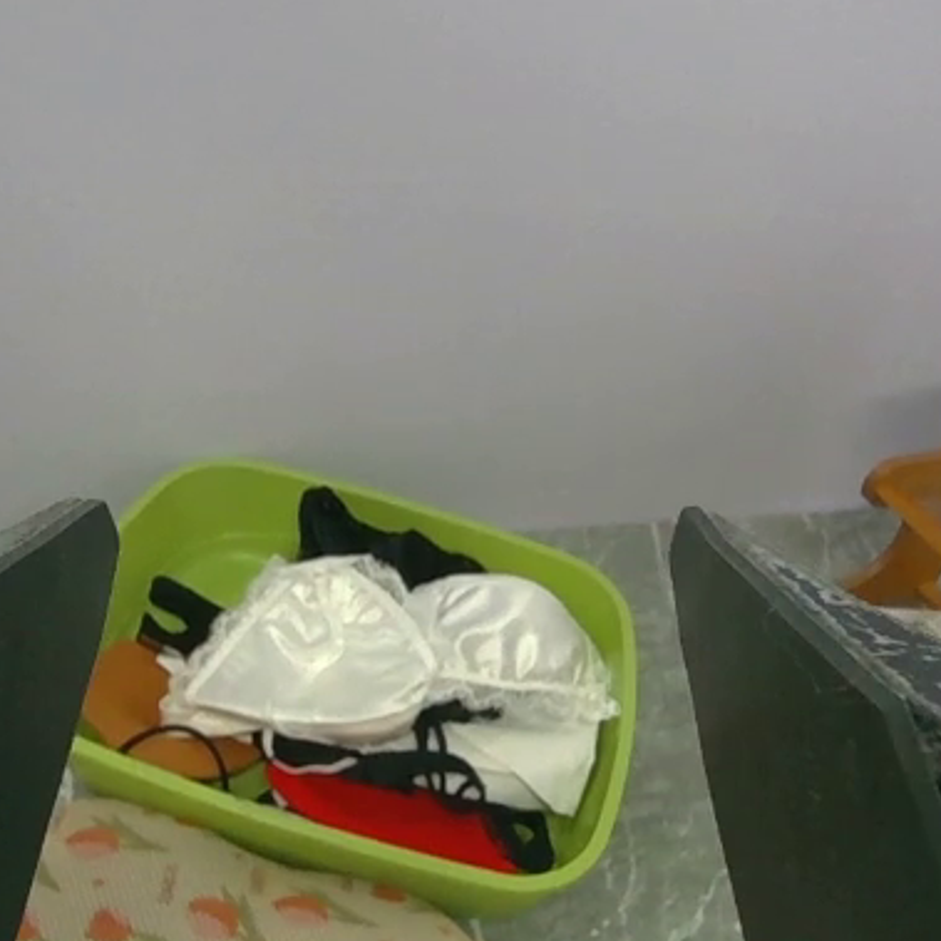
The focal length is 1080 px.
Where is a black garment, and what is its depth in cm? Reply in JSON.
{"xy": [338, 535], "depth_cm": 73.9}
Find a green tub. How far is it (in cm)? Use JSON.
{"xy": [214, 522], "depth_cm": 79.6}
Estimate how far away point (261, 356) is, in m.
0.76
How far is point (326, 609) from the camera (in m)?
0.69
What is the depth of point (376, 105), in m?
0.67
